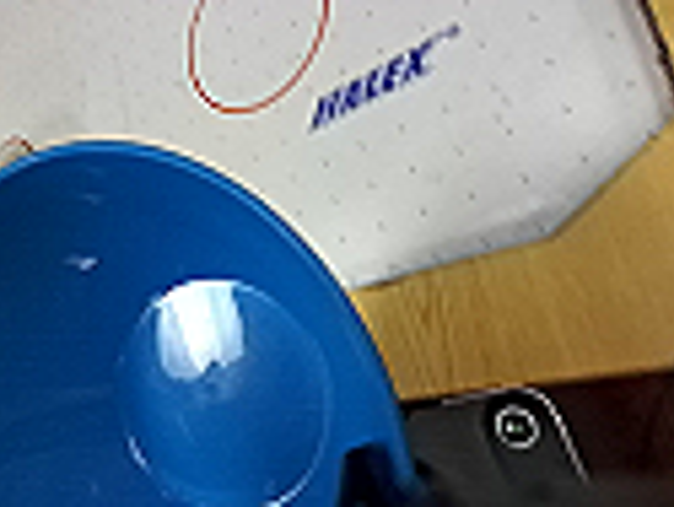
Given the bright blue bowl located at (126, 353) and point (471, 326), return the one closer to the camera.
the bright blue bowl located at (126, 353)
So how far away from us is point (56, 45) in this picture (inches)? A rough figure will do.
19 inches
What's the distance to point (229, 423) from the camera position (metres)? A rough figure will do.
0.18 metres
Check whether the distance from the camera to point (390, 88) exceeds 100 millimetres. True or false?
true
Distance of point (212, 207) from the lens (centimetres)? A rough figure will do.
14 centimetres
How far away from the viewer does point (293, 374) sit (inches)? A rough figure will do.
7 inches
